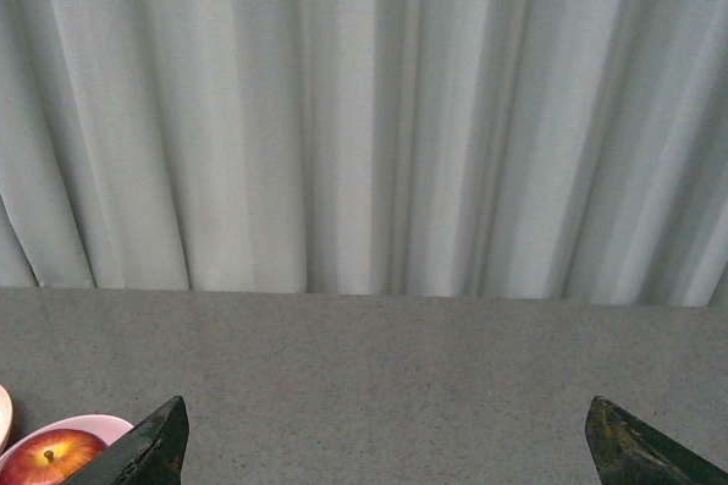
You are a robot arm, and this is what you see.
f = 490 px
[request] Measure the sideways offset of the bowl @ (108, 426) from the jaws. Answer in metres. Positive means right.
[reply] -0.211
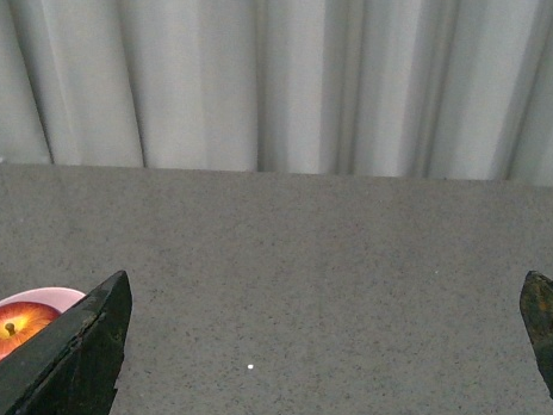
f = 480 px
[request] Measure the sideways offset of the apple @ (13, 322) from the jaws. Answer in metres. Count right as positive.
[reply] -0.220
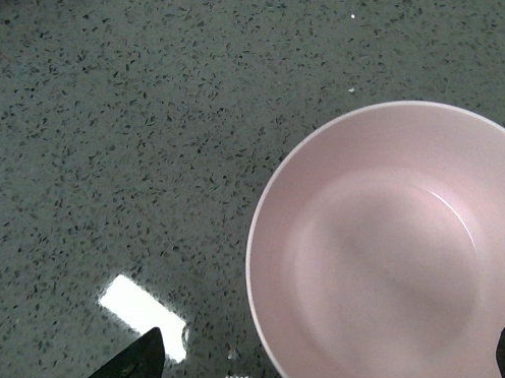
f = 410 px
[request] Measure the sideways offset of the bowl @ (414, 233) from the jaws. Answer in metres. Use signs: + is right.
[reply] 0.047
